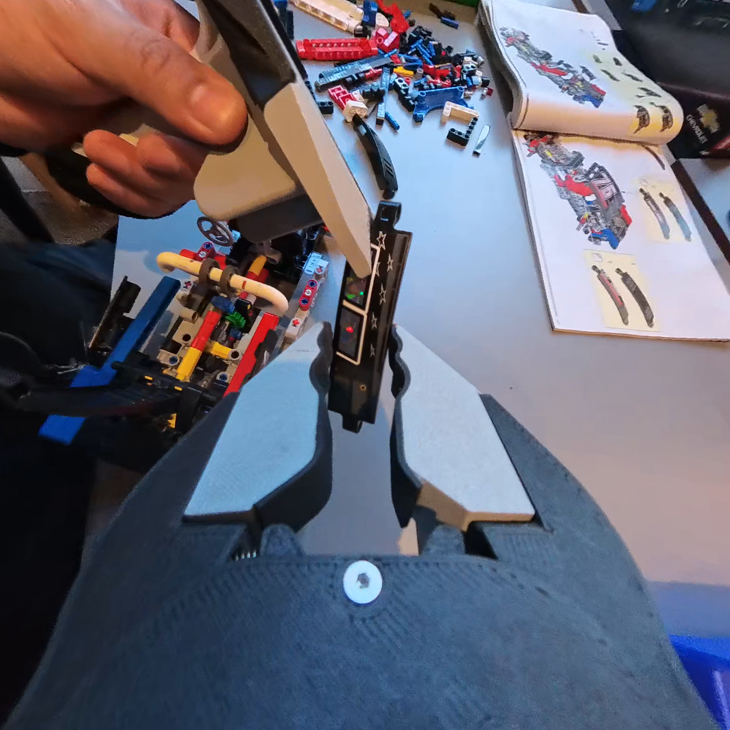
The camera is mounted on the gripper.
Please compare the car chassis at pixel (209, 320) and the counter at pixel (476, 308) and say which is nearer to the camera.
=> car chassis
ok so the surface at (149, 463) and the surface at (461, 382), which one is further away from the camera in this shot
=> surface at (149, 463)
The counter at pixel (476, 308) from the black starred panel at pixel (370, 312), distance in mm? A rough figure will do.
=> 176
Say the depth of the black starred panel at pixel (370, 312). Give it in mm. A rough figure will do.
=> 129
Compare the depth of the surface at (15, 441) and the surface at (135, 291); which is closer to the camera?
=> surface at (15, 441)
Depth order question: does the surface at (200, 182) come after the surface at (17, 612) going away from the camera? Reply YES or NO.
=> NO.
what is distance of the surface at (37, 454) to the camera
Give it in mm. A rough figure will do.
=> 160
